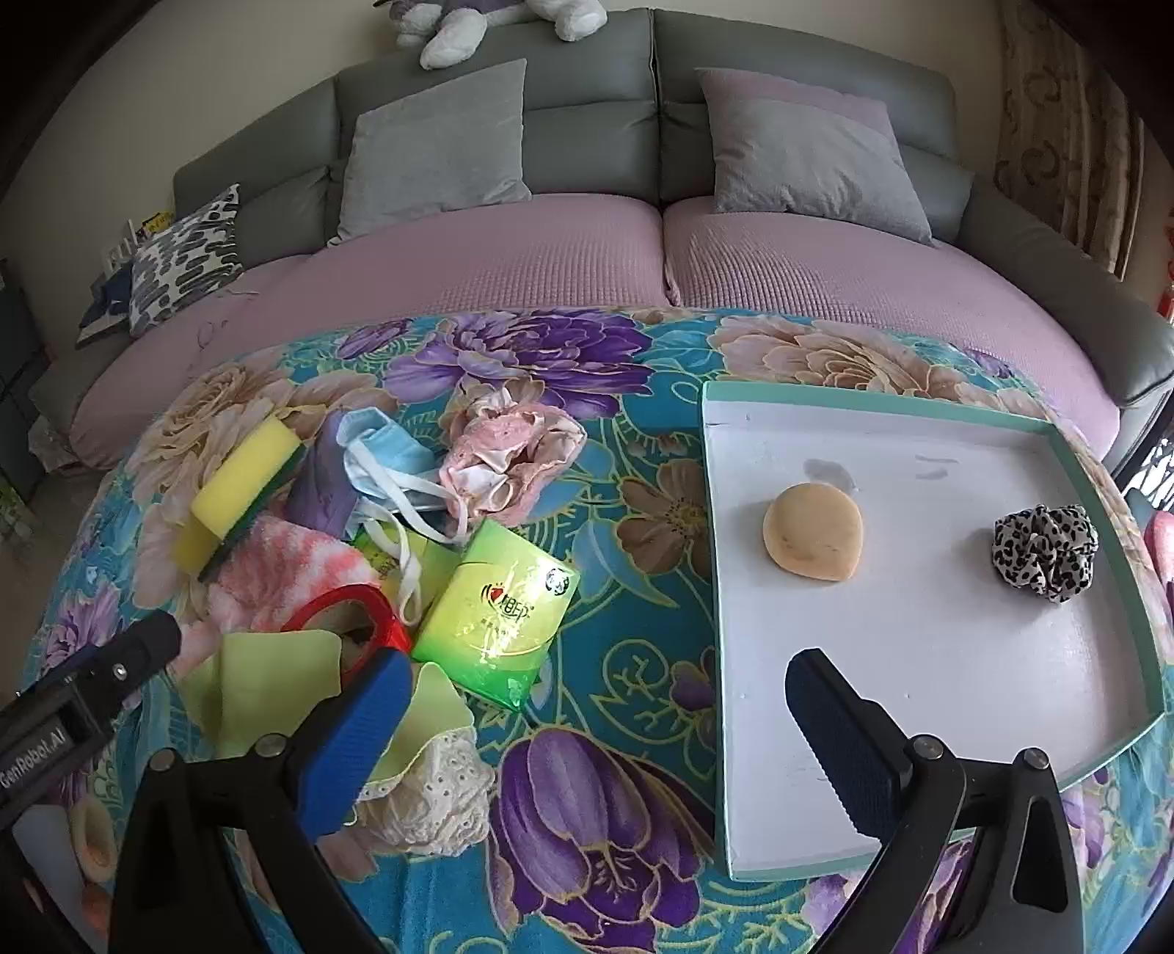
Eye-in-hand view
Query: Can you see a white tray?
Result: yes
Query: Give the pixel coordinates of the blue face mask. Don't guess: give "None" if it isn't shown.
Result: x=381, y=456
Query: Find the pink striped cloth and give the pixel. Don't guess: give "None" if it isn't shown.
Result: x=287, y=573
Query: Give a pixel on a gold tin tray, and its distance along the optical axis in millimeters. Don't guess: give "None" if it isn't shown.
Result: None
